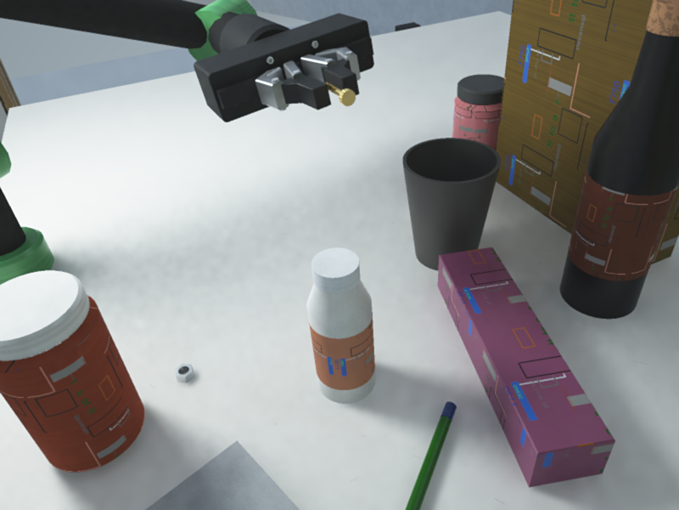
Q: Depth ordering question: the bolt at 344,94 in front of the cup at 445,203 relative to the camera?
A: Yes.
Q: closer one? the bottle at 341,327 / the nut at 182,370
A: bottle
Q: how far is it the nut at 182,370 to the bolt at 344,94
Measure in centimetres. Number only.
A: 24.4
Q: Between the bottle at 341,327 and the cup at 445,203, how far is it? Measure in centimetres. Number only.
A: 15.7
